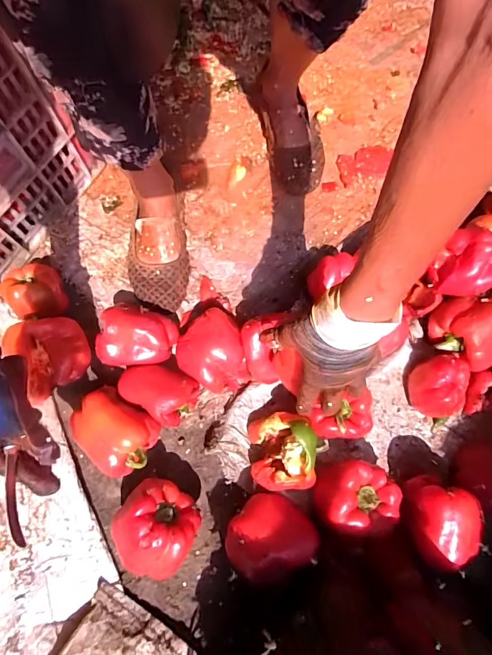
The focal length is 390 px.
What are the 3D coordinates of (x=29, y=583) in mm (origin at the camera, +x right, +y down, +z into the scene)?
(-271, 321, 483)

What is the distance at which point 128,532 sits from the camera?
44.1 cm

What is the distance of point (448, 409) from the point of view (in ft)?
1.669

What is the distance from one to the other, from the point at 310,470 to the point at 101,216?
1.683ft

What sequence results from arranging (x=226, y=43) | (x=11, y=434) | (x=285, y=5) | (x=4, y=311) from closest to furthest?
(x=11, y=434)
(x=285, y=5)
(x=4, y=311)
(x=226, y=43)

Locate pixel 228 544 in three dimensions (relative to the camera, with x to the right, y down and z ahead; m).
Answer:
(-0.020, 0.260, 0.462)

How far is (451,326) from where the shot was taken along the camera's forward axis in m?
0.534

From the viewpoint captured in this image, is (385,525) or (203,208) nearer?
(385,525)

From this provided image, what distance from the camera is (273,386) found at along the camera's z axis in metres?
0.555

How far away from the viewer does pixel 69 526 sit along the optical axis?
0.501 meters

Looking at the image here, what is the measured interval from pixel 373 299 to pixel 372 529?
306 mm

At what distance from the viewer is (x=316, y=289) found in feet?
1.866

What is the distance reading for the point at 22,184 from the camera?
1.806 feet

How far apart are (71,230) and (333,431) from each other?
0.513m

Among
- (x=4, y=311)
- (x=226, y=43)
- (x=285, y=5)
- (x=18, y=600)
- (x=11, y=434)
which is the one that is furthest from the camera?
(x=226, y=43)

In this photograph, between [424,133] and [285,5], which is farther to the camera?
[285,5]

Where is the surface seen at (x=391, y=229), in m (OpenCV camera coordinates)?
(0.101, -0.068, 0.267)

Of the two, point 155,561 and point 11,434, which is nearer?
point 11,434

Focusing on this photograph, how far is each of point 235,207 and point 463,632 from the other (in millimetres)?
605

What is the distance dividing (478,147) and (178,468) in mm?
492

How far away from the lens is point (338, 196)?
0.668 meters

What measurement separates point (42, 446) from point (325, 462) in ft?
1.138

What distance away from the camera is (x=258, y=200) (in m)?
0.660
